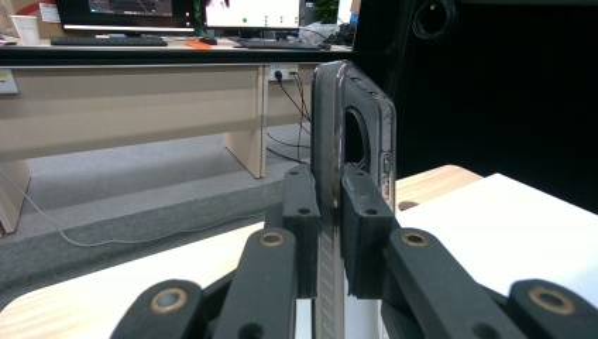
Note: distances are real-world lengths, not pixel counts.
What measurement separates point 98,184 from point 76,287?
5.287ft

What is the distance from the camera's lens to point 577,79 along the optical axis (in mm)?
942

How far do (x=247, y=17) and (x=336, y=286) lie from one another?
1875 mm

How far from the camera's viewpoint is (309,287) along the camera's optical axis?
83 mm

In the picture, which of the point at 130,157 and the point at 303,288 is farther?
the point at 130,157

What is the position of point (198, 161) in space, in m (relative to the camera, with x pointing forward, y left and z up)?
(2.007, 0.653, 0.048)

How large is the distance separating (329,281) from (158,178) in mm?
1892

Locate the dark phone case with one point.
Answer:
(346,163)

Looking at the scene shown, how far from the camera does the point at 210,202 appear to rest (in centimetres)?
160.8

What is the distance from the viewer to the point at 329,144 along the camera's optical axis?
99mm

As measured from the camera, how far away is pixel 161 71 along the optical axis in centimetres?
132.5

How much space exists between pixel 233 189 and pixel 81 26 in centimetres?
106.2

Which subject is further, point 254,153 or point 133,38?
point 254,153

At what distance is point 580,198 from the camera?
97.0cm

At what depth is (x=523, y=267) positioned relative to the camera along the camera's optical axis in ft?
1.27

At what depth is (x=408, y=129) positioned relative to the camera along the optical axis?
145.3 centimetres

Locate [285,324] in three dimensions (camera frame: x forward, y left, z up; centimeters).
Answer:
(4.9, 0.2, -2.5)

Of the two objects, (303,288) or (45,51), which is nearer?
(303,288)
